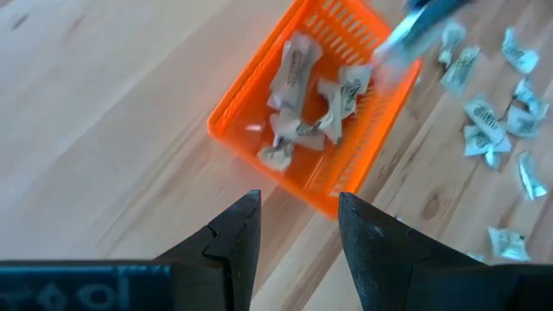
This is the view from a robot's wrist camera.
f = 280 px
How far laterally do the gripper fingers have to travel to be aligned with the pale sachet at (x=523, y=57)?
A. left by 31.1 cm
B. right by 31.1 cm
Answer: B
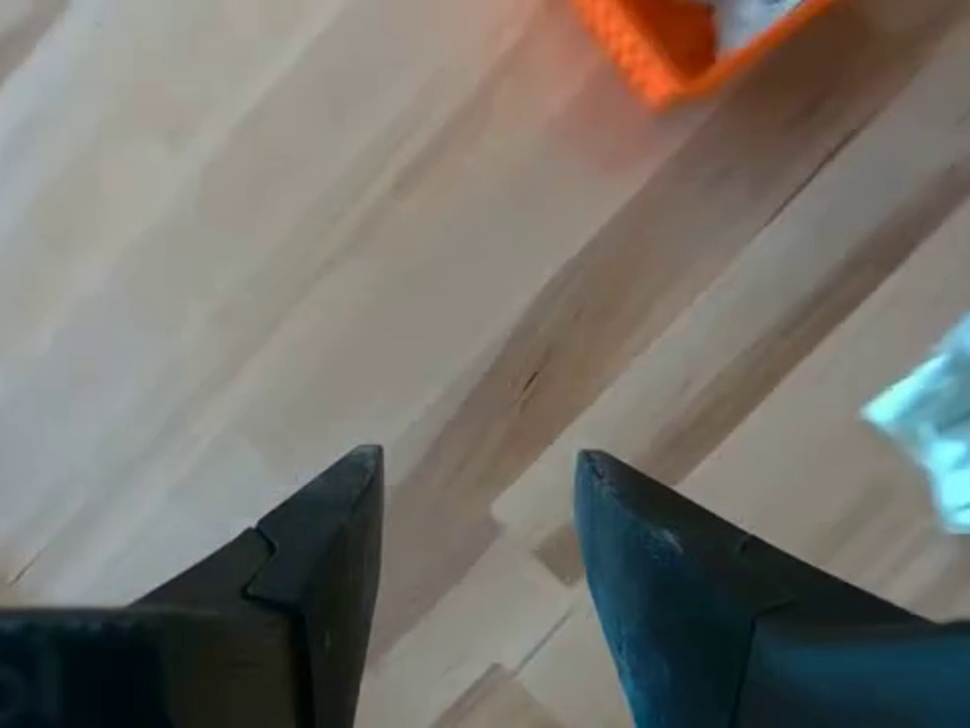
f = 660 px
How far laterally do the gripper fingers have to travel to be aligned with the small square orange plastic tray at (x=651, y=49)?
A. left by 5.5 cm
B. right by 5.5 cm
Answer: B
